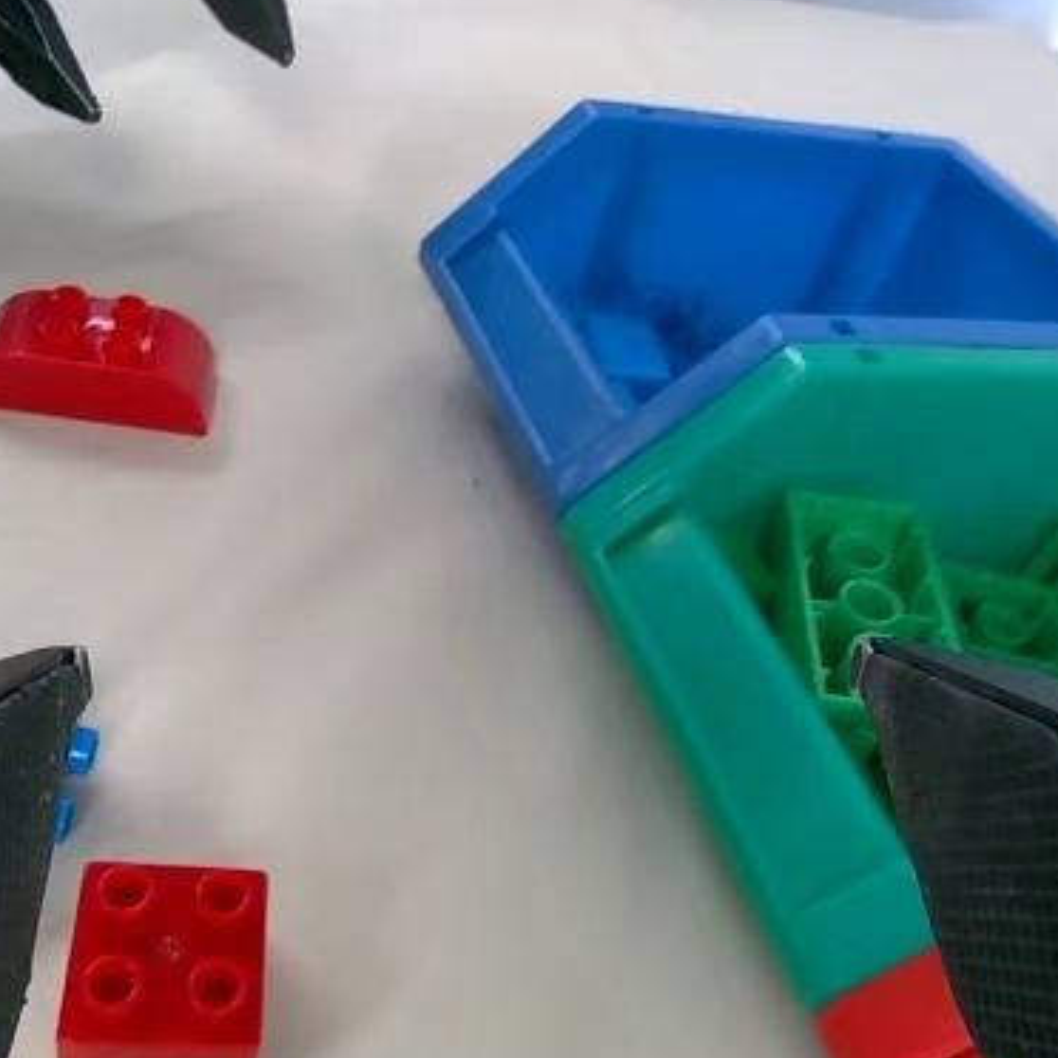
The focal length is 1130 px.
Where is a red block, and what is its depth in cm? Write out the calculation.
Position in the image: (166, 959)
Opposite edges: (65, 973), (264, 979)
Size in the image = sqrt((264 - 65)^2 + (979 - 973)^2) = 199 px
Actual size: about 3.1 cm
Depth = focal length * actual size / size in the image = 1130 * 3.1 / 199 = 17.6 cm
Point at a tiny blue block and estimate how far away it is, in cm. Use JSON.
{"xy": [652, 248], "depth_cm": 34.1}
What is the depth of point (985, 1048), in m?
0.083
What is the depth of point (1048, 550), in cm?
29.6
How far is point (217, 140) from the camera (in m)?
0.420
